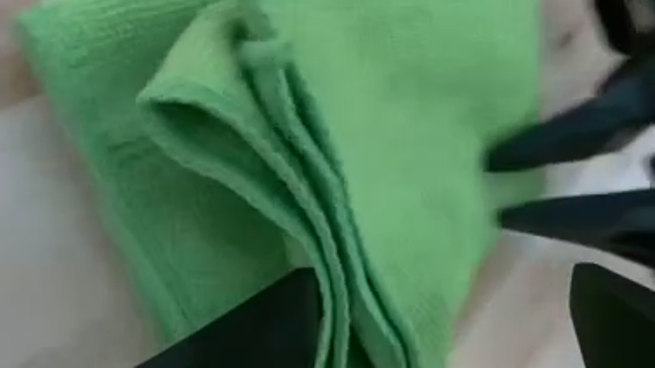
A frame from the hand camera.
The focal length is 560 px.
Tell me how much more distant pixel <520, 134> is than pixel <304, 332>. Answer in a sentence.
Relative to the camera, pixel <520, 134> is deeper than pixel <304, 332> by 9.2 centimeters.
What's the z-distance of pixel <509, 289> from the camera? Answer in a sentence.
Along the camera's viewing axis, pixel <509, 289> is 21.5 centimeters out.
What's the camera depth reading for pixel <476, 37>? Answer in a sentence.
Along the camera's viewing axis, pixel <476, 37> is 16.7 centimeters out.
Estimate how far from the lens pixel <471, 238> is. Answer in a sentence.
The estimated depth of pixel <471, 238> from the camera is 17.0 centimeters.
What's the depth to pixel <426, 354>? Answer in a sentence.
The range from the camera to pixel <426, 354> is 13.5 centimeters.
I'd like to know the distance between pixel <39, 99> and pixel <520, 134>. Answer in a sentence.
Pixel <520, 134> lies at a distance from pixel <39, 99> of about 13.9 centimeters.
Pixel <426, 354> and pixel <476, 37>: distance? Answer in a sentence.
A straight line from pixel <426, 354> to pixel <476, 37> would be 9.5 centimeters long.
